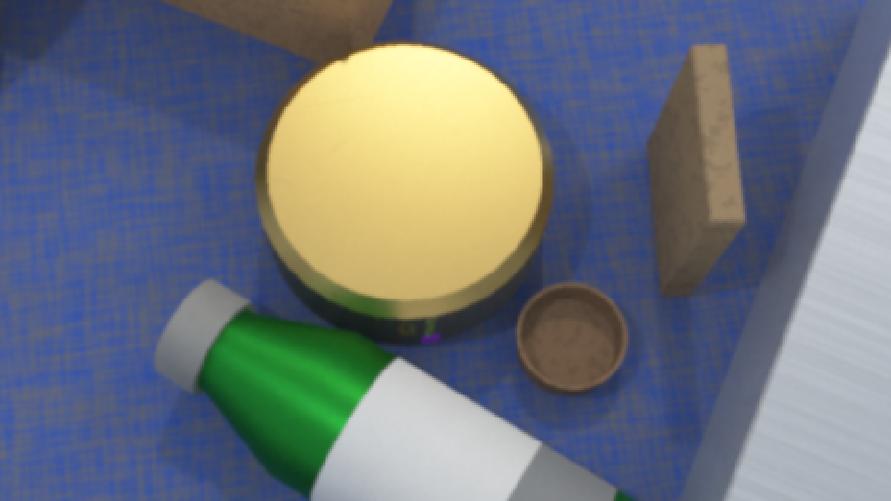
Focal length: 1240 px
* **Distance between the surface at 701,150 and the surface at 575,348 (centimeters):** 7
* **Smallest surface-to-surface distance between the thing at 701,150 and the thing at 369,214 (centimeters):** 3
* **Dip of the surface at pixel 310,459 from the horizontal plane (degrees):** 43
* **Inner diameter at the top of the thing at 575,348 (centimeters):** 3
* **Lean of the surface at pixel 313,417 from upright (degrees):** 74
